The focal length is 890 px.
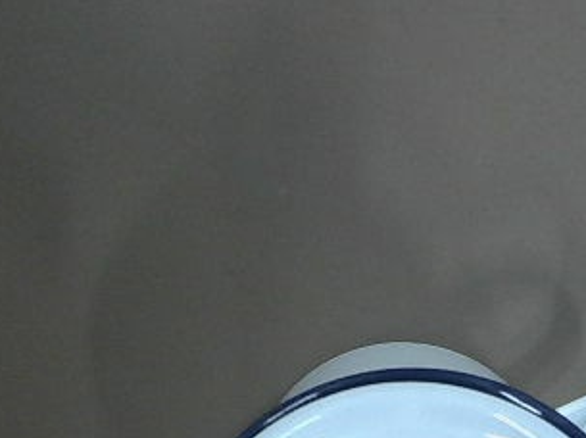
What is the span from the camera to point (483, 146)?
28.7 centimetres

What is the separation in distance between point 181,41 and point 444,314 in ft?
0.408

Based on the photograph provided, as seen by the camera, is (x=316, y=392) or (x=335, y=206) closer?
(x=316, y=392)

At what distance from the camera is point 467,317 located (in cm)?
28.7

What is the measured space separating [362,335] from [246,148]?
7.2 cm

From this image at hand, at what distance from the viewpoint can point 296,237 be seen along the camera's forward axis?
0.961 feet

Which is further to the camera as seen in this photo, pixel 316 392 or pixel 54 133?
pixel 54 133

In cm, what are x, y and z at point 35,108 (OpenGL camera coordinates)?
(-8.5, 3.7, -30.1)

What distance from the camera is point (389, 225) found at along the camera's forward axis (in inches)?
11.42

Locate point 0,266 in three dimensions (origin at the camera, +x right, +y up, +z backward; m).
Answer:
(-0.095, -0.015, -0.301)

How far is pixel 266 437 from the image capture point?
0.545 ft

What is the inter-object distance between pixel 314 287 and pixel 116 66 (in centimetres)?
9.8

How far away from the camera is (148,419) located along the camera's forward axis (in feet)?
0.971

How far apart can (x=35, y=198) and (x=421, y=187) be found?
127 mm

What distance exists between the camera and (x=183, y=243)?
29.5 cm

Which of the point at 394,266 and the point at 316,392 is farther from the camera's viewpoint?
the point at 394,266

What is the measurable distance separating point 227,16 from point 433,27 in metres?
0.068

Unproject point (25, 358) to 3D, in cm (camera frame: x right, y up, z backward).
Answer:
(-8.7, -4.5, -30.0)

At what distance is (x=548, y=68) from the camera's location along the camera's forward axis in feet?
0.937

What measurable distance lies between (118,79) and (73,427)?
11.5cm

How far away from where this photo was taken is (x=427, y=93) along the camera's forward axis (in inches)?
11.40
